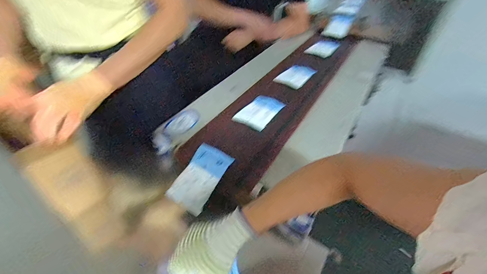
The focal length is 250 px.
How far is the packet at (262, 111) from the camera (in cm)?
69.0
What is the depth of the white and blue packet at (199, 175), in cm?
53.7
